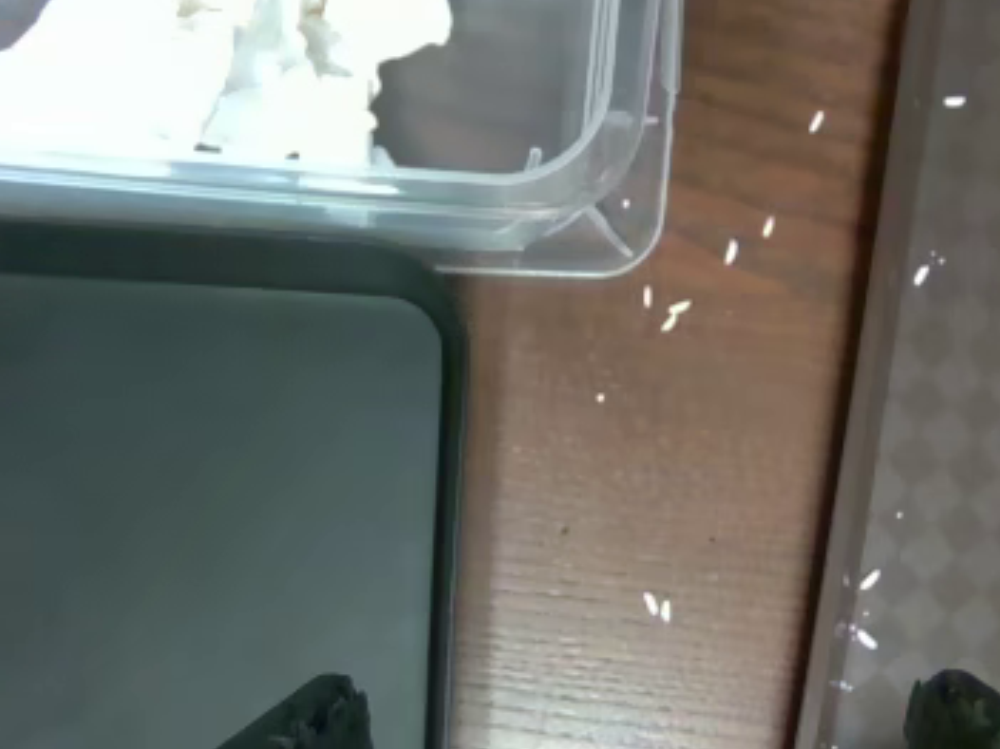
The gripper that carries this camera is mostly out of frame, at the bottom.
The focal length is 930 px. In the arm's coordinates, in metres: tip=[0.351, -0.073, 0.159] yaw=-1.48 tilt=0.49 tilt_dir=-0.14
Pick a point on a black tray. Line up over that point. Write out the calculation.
Black tray: at (98, 420)
Going straight down, the gripper lands at: (556, 526)
Error right in the image ~ -0.122 m
Error up in the image ~ 0.028 m
Image right, in the arm's axes = (cos(yaw), sin(yaw)) = (cos(-1.48), sin(-1.48)) = (0.091, -0.996)
Image up, in the arm's axes = (-sin(yaw), cos(yaw)) = (0.996, 0.091)
Move = error right * image right + error up * image up = -0.122 * (0.091, -0.996) + 0.028 * (0.996, 0.091) = (0.017, 0.124) m
Target = tip + move = (0.351, -0.073) + (0.017, 0.124) = (0.368, 0.051) m
Length of the move = sqrt(0.017**2 + 0.124**2) = 0.125 m
Lined up already (within 0.02 m)? 0.125 >= 0.02, so no
